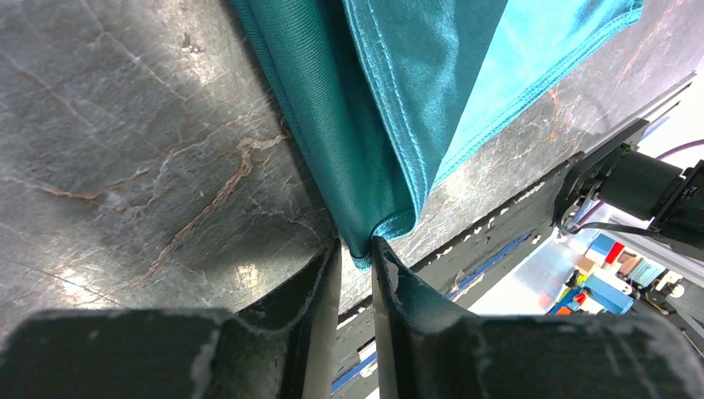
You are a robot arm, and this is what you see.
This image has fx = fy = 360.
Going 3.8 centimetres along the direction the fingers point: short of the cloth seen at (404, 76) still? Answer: No.
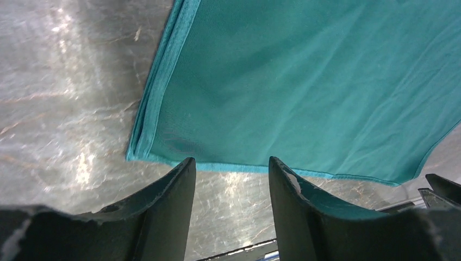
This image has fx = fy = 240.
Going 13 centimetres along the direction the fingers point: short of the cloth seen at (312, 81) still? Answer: No.
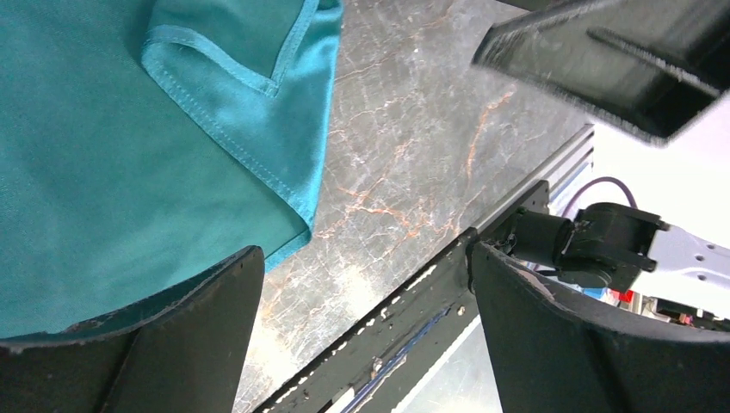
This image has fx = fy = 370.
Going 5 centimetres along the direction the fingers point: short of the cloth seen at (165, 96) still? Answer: Yes.
